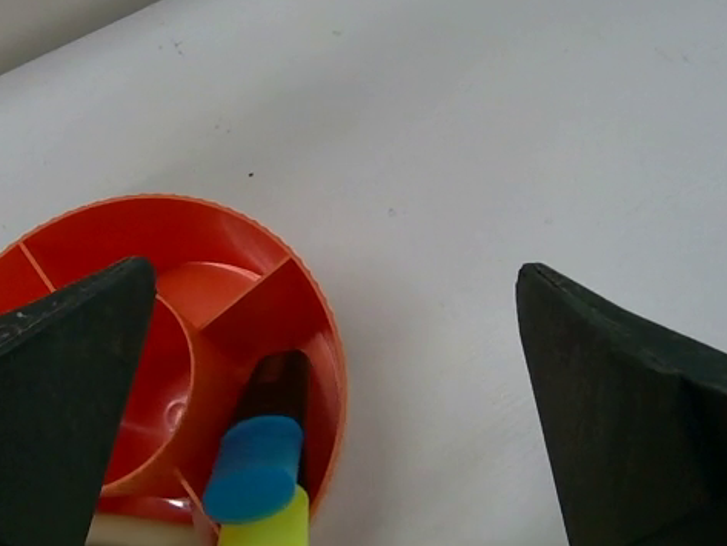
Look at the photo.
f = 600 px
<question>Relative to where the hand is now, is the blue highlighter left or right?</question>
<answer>left</answer>
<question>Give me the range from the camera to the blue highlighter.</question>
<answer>~0.171 m</answer>
